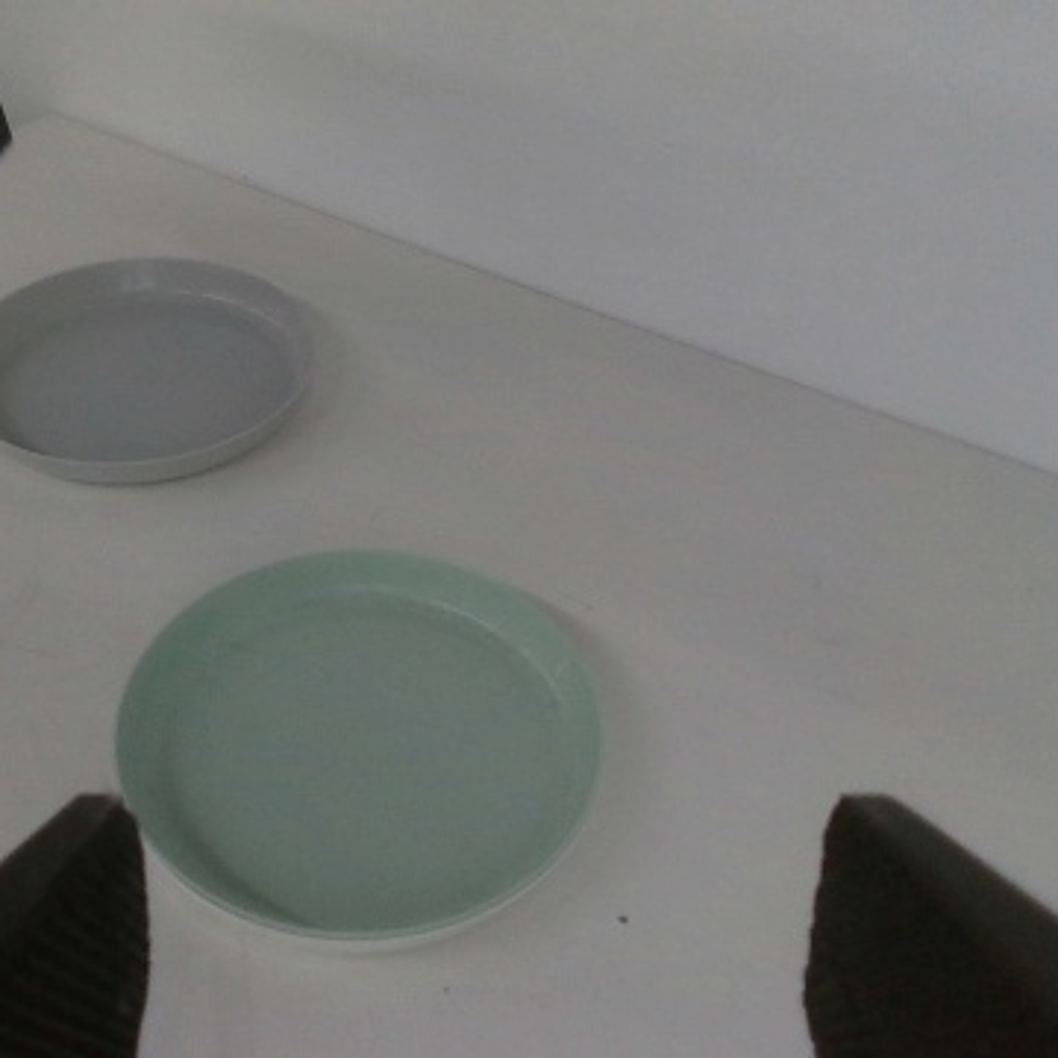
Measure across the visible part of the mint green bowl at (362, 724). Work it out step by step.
True size ≈ 18.3 cm
Edges: (119, 749), (598, 749)
Apparent size = 598 - 119 = 479 px
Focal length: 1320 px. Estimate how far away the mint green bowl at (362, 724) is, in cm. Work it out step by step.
Depth = focal length × true size / apparent size = 1320 × 18.3 / 479 = 50.4 cm
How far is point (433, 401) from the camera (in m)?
0.694
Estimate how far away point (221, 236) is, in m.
0.819
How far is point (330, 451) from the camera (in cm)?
66.2
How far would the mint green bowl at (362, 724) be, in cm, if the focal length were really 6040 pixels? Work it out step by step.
Depth = focal length × true size / apparent size = 6040 × 18.3 / 479 = 230.8 cm
